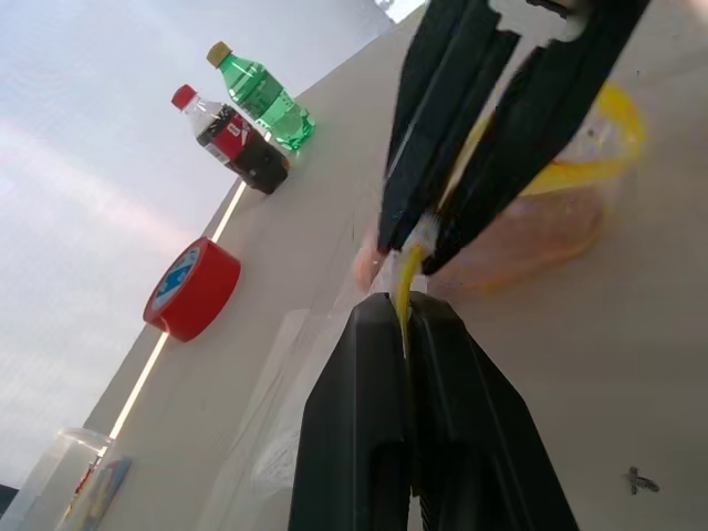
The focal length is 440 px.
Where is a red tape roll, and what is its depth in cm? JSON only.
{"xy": [197, 284], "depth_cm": 43.8}
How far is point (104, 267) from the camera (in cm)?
72.3
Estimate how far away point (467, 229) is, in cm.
9.3
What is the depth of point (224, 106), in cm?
50.7
